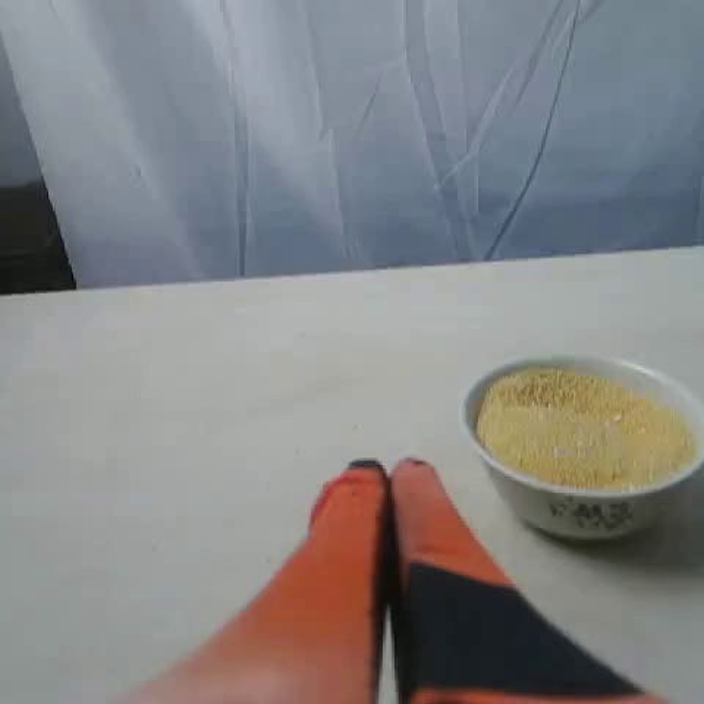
Fingertips: closer than 10 cm to the bowl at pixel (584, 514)? (Y/N)
N
